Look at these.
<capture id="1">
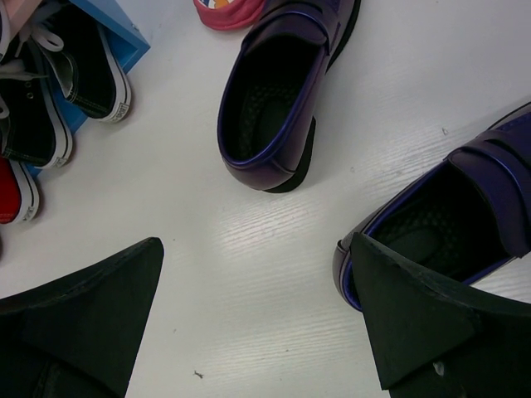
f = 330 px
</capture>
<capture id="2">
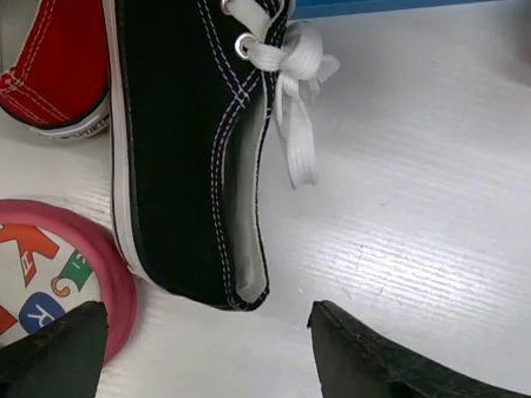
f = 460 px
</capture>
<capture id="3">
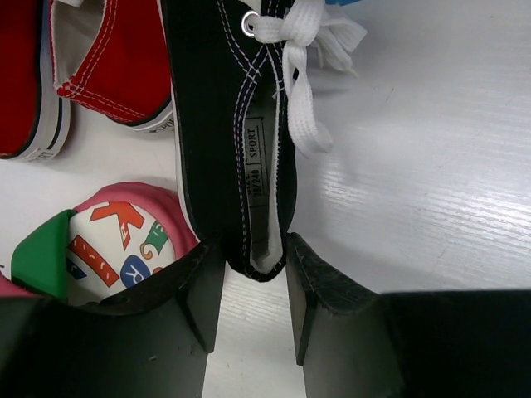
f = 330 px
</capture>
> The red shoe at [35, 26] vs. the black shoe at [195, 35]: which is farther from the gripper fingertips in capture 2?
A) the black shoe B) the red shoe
B
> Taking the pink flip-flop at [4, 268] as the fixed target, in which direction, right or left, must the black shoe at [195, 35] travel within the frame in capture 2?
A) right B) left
B
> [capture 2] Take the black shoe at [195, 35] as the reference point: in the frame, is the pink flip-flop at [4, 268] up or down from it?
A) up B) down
B
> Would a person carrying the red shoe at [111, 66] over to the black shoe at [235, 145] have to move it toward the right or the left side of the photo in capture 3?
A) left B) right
B
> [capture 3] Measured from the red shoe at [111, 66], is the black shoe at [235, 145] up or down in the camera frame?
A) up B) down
B
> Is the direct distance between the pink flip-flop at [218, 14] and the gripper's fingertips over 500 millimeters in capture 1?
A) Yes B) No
B
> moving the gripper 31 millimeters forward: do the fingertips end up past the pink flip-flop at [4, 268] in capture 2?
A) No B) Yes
A
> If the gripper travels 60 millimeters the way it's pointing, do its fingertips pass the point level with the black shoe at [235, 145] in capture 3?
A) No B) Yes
B
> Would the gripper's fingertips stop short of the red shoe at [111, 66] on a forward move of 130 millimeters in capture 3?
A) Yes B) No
B
